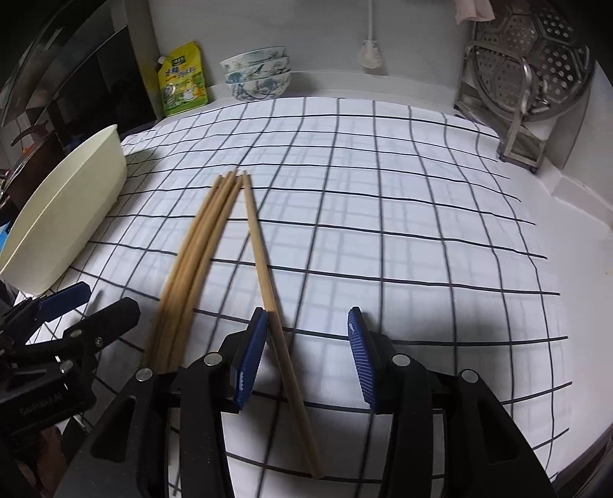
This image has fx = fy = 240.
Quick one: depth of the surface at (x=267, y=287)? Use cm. about 14.1 centimeters
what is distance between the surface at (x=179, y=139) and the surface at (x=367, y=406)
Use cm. about 40.2 centimeters
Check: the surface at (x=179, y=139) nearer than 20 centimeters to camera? no
